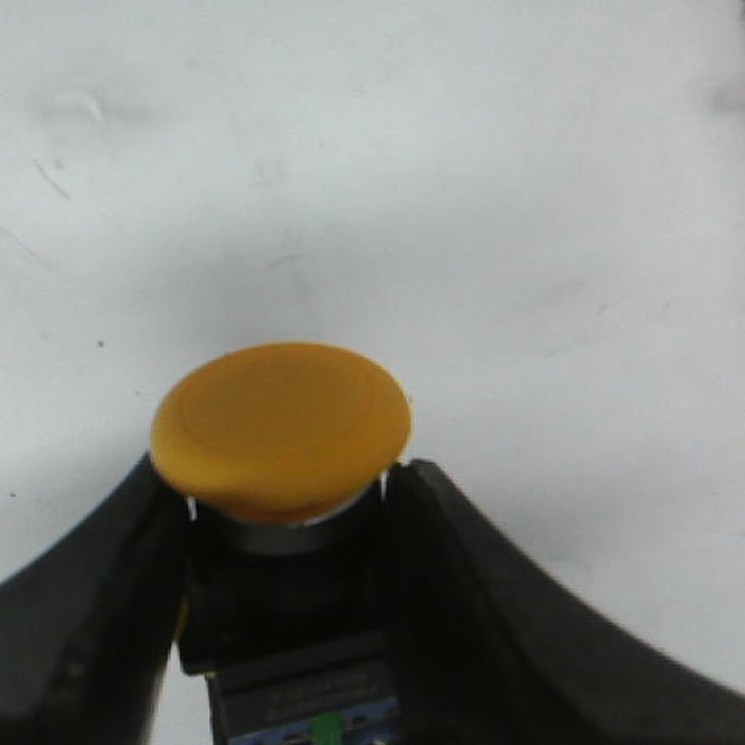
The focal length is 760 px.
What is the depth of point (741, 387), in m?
0.215
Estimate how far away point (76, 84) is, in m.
0.197
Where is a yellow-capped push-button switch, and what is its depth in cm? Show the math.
Pixel: (275, 433)
Endpoints: (152, 433), (407, 433)
Size in the image = 407 - 152 = 255 px
True size ~ 3.6 cm
Distance = focal length * true size / size in the image = 760 * 3.6 / 255 = 10.7 cm
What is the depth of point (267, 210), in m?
0.203
